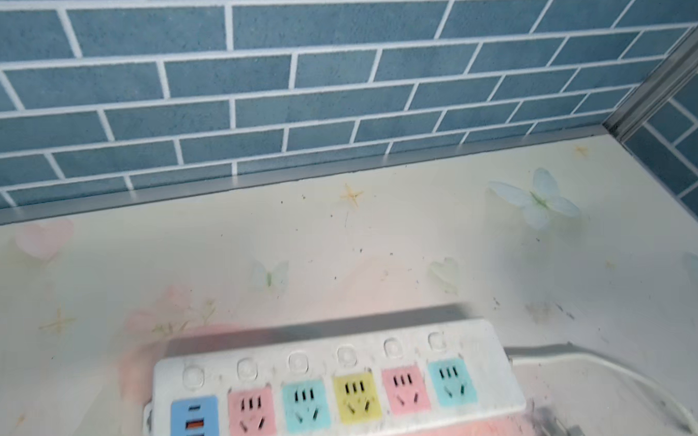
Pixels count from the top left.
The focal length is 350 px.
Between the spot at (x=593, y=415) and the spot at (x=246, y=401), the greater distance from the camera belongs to the spot at (x=593, y=415).
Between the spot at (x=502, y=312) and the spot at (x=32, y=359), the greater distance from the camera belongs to the spot at (x=502, y=312).
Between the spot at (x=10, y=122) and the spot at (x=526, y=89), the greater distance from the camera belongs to the spot at (x=526, y=89).
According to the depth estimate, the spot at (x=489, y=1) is 39.7 cm from the camera.
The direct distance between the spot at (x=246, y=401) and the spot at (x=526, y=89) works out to 50.9 cm.
